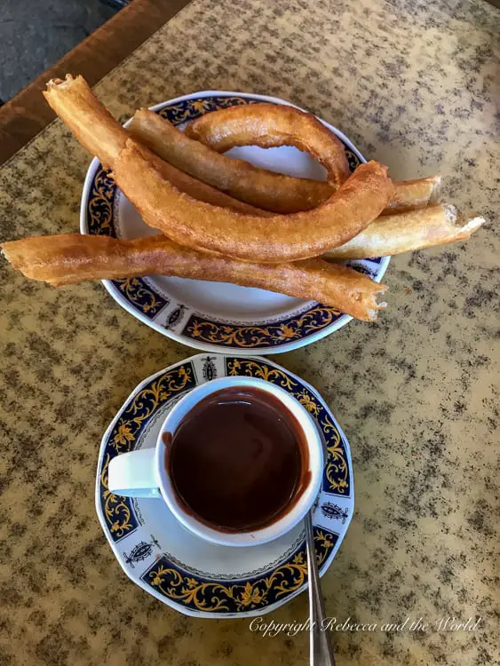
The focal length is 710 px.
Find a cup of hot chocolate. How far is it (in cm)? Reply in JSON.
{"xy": [229, 462], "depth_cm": 37.7}
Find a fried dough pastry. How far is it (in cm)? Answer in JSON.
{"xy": [227, 220], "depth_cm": 39.2}
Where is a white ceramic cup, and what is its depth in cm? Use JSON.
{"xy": [161, 487], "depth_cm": 34.8}
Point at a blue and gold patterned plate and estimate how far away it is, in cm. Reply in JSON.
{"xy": [216, 299], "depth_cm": 44.2}
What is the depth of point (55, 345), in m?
0.433
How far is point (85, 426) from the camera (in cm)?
41.7
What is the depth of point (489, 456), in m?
0.438
